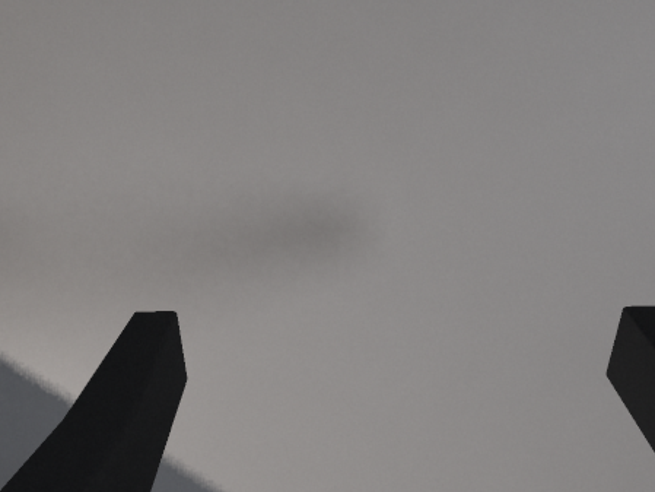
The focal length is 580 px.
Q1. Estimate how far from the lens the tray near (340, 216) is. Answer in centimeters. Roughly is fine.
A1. 14

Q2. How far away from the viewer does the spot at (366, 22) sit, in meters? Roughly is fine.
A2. 0.12

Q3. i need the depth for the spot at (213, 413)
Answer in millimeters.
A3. 162

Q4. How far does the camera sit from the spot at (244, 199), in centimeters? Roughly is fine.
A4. 14

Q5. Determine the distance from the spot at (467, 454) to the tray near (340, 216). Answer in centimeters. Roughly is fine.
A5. 8

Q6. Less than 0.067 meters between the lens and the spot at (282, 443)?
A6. no

